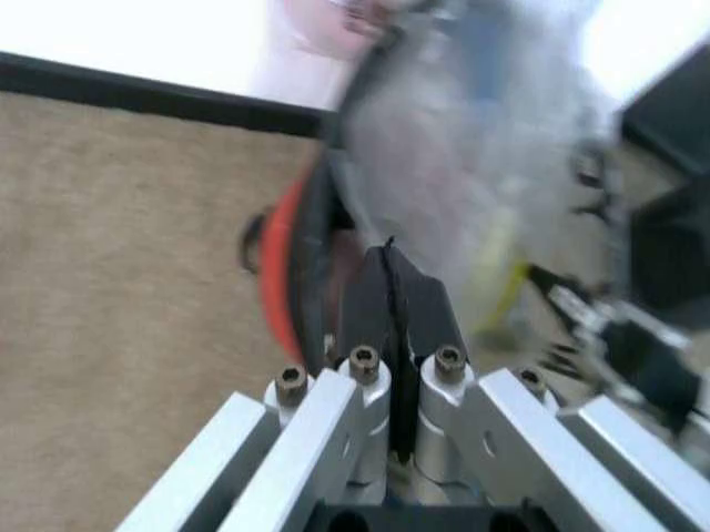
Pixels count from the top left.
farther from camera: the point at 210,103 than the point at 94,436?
yes

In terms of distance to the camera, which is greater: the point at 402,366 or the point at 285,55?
My answer is the point at 285,55.

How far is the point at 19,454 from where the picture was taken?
It's 36.2 cm away.

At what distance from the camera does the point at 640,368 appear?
Close to 19.9 cm.

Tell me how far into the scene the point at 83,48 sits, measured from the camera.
Its depth is about 41.6 cm.

